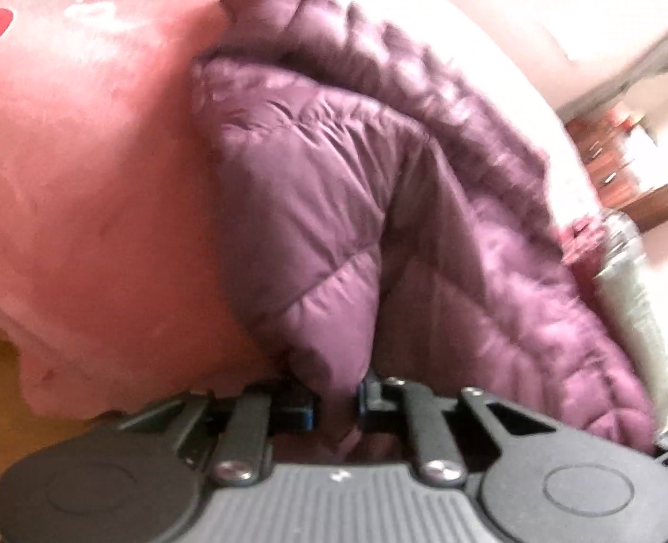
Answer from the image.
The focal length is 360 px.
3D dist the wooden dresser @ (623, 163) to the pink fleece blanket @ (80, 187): 2296 millimetres
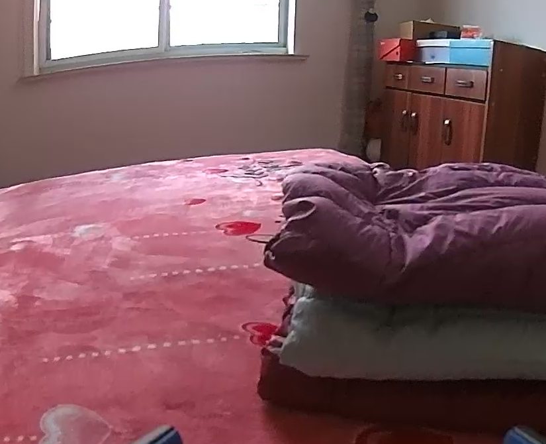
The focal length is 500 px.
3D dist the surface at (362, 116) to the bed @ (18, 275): 2090 millimetres
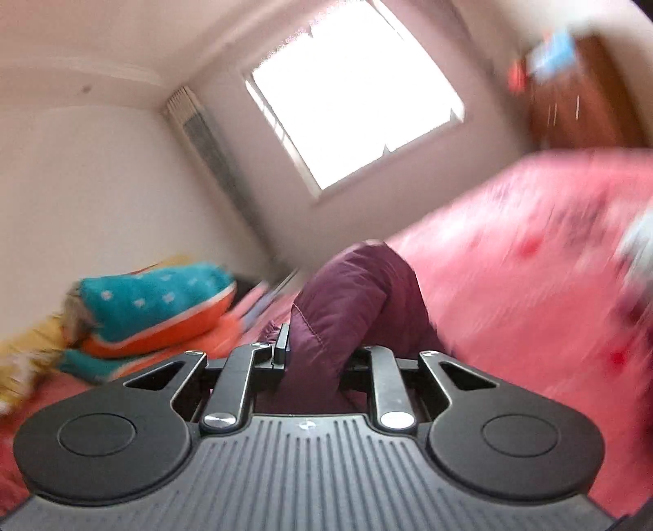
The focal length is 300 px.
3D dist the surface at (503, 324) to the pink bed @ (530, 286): 90 millimetres
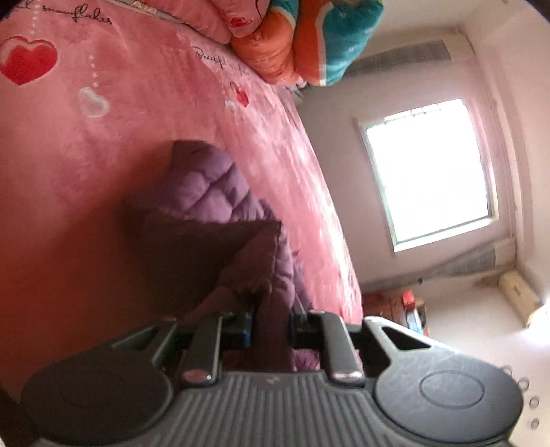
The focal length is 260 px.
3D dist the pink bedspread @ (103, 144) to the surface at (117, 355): 246 millimetres
